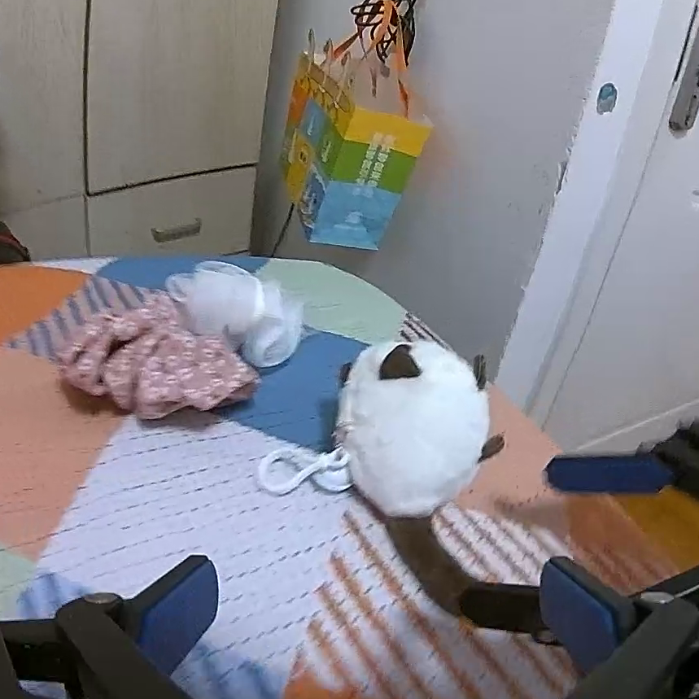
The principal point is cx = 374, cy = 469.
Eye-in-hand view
**Question:** Write the position of the round white plush relative to the camera as x, y, z, in cm, using the axes x right, y down, z forward.
**Answer:** (1.8, 0.7, 26.7)

**Question:** camera frame is x right, y down, z forward. where is the pink floral scrunchie, in cm?
**Answer:** (-10.9, -2.9, 27.3)

